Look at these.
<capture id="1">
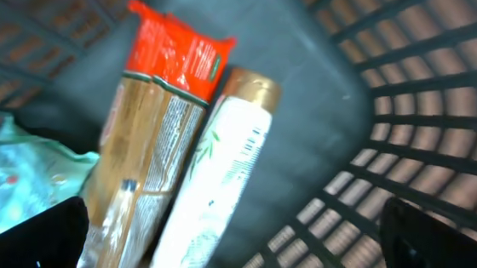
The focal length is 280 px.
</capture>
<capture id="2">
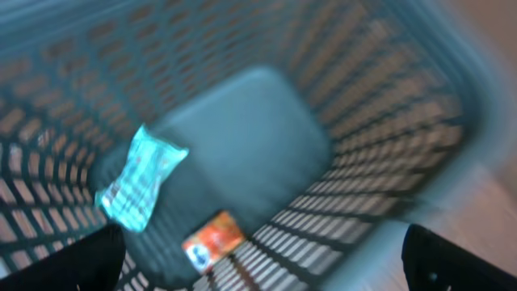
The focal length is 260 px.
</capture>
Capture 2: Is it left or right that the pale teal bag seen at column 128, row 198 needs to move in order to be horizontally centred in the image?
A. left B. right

B

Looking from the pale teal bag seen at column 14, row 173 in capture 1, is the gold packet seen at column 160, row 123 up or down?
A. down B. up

B

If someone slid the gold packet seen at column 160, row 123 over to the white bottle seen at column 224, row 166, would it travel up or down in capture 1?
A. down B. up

A

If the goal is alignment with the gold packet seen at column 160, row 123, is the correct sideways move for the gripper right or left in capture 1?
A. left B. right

A

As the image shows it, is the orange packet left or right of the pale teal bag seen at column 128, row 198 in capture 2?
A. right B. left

A

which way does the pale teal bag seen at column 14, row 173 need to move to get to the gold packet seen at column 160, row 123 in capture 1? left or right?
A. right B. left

A

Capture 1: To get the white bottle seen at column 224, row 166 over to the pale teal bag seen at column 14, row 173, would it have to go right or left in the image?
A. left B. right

A

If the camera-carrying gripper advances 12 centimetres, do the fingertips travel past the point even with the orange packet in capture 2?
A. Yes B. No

B

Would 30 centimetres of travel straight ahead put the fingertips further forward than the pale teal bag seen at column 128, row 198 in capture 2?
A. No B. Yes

B

